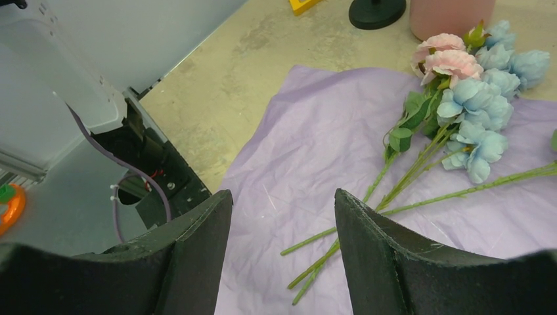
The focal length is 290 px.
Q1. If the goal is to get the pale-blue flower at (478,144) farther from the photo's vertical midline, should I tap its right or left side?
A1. Left

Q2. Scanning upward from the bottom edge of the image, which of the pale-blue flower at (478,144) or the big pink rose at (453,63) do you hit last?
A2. The big pink rose

